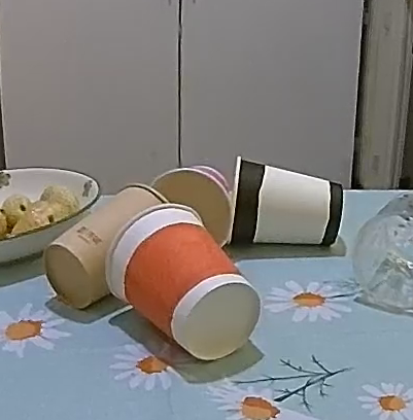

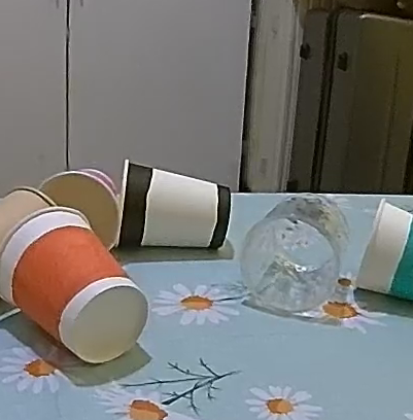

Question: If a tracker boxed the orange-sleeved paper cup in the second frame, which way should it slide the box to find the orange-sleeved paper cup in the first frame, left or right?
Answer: Right.

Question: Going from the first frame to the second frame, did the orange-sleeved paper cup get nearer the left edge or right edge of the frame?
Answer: Left edge.

